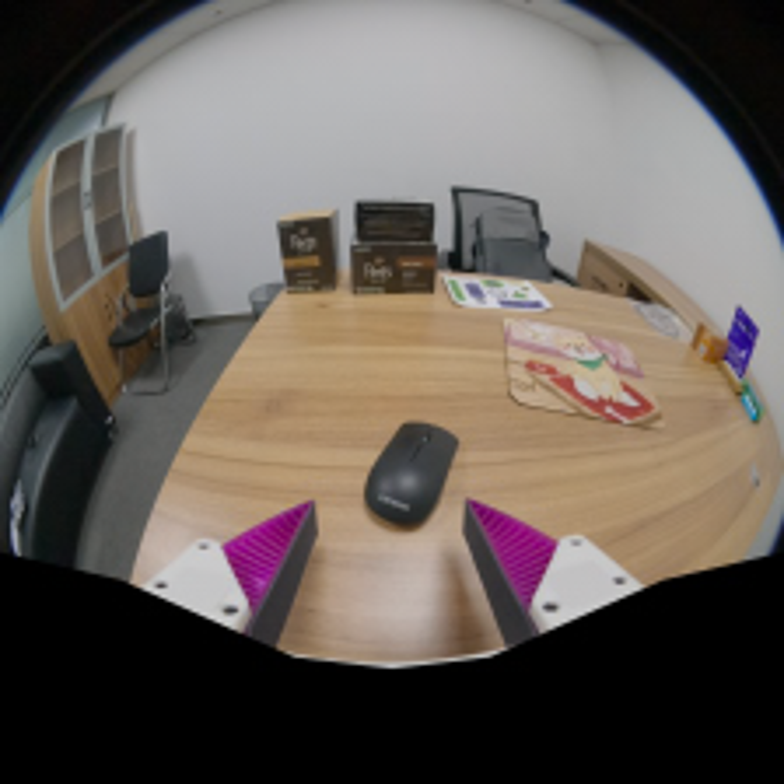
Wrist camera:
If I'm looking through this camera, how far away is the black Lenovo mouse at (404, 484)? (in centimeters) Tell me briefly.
Around 22.7 centimeters.
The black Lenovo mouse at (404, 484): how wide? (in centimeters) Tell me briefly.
5.4 centimeters, roughly.
